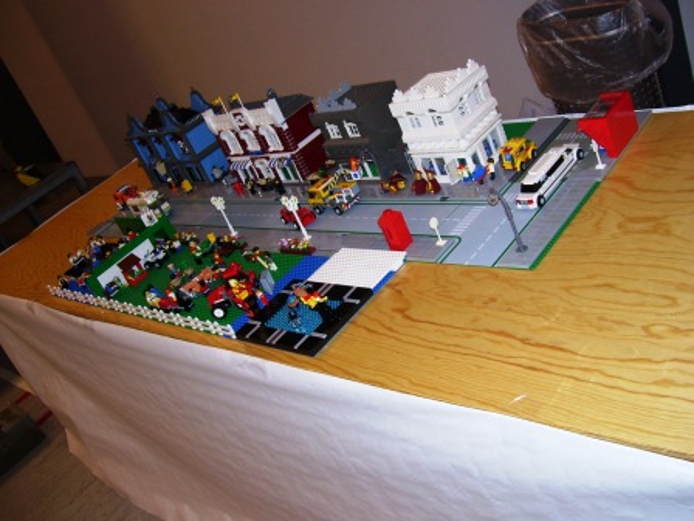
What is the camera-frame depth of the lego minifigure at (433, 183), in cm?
148.7
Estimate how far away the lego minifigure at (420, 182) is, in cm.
151.3
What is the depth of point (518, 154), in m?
1.409
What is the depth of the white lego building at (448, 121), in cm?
149.1
